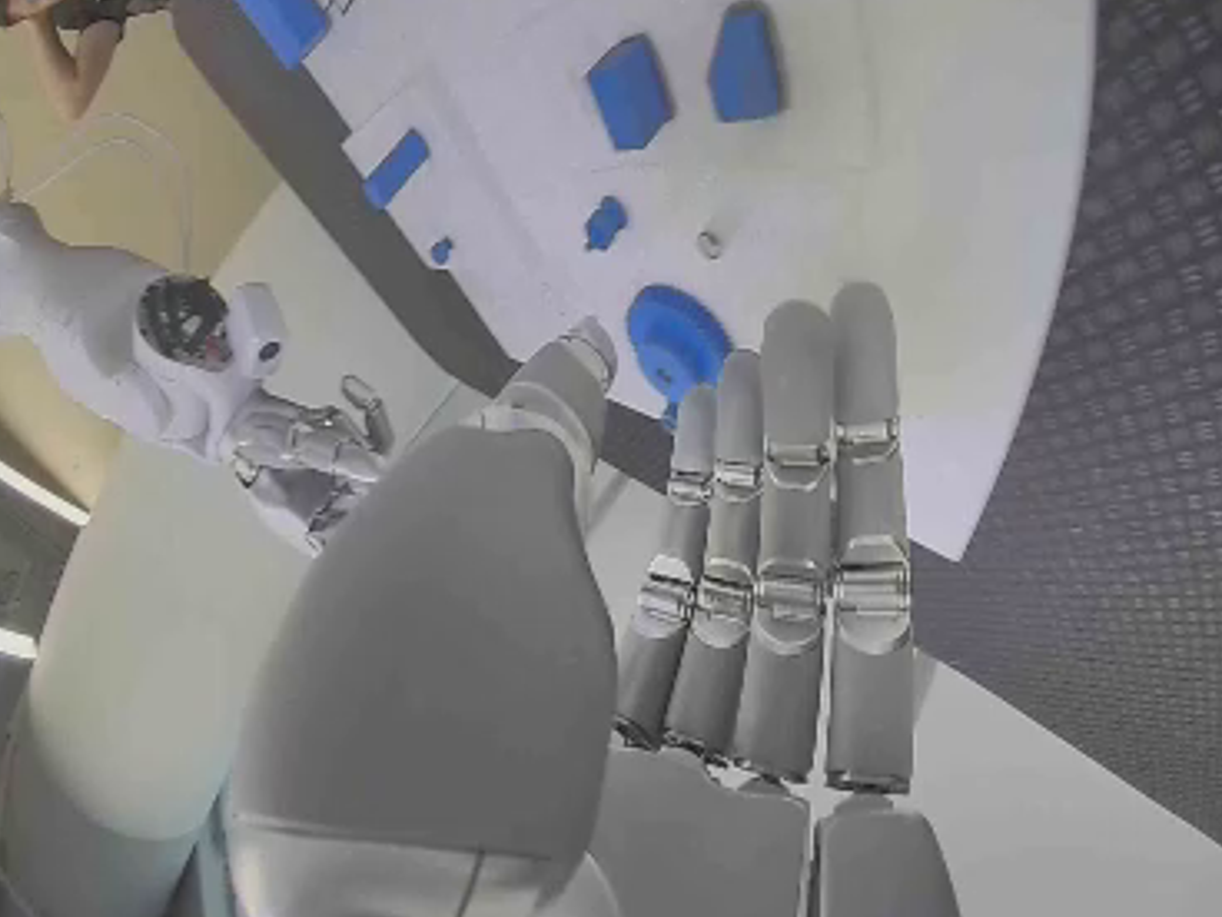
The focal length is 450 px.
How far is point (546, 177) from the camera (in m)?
0.181
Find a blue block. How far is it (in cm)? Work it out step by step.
Location: (629, 84)
Endpoints: (615, 49), (647, 144)
Apparent span = √((647 - 615)² + (144 - 49)²) = 100 px
Actual span ≈ 2.3 cm
Distance = focal length · actual span / apparent span = 450 · 2.3 / 100 = 10.3 cm
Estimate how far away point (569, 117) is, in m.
0.145
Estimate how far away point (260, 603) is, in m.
1.039
